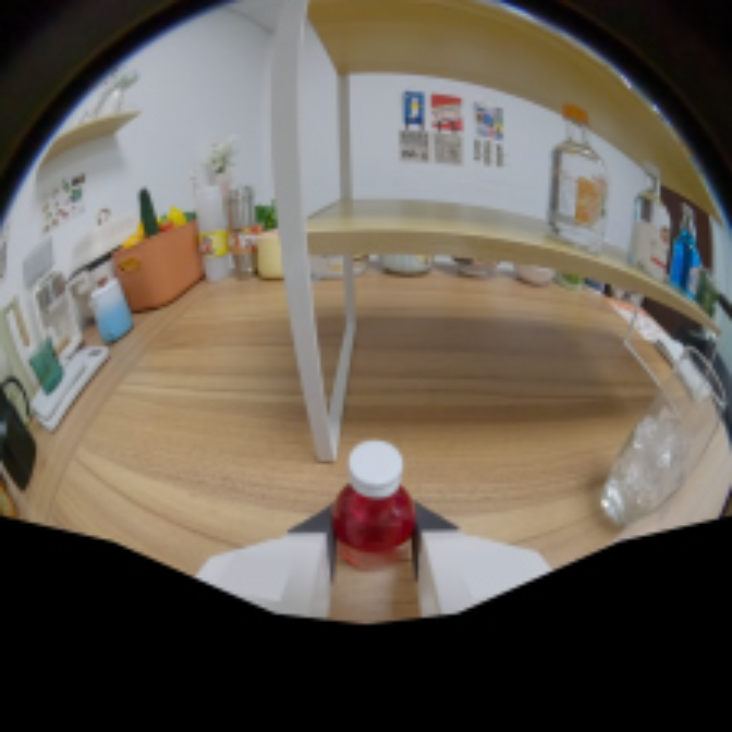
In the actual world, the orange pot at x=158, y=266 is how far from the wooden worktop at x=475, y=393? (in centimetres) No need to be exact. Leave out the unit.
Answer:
56
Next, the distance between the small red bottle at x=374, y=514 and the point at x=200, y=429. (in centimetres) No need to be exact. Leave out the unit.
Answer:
20
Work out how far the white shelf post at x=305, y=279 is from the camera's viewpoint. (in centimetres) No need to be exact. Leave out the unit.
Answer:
11
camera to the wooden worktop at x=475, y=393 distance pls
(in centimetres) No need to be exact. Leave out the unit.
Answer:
26
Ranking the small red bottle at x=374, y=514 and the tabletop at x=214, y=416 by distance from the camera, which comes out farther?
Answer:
tabletop
